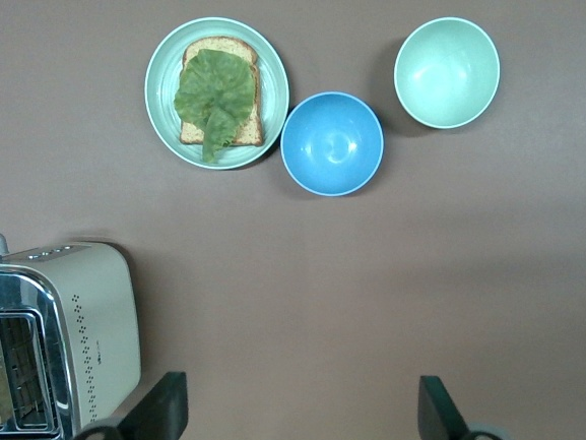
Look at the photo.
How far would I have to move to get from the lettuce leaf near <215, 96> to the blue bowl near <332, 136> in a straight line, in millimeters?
168
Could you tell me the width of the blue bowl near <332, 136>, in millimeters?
136
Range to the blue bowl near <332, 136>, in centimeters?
55.9
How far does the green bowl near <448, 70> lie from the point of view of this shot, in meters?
0.538
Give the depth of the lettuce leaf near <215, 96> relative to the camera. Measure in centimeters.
53.0
